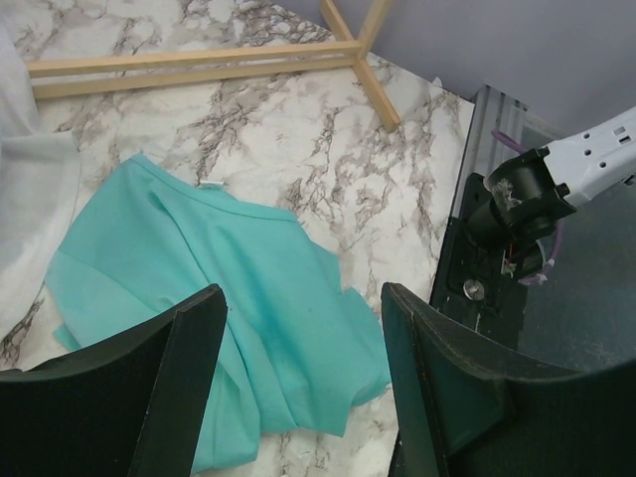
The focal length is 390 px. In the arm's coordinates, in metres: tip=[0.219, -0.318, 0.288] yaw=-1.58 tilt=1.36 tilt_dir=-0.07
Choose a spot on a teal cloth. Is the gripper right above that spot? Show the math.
Teal cloth: pixel (199, 258)
Spot straight below the gripper: (249, 377)
Offset right in the picture: about -0.055 m
Offset up in the picture: about 0.106 m
Picture right, in the arm's axes = (cos(yaw), sin(yaw)) = (cos(-1.58), sin(-1.58)) = (-0.009, -1.000)
Picture up, in the arm's axes = (-sin(yaw), cos(yaw)) = (1.000, -0.009)
Move = offset right * picture right + offset up * picture up = -0.055 * (-0.009, -1.000) + 0.106 * (1.000, -0.009) = (0.106, 0.054) m
Goal = tip + move = (0.219, -0.318) + (0.106, 0.054) = (0.325, -0.264) m
Distance to move = sqrt(0.106^2 + 0.054^2) = 0.119 m
Lined up (within 0.02 m)? 0.119 >= 0.02, so no
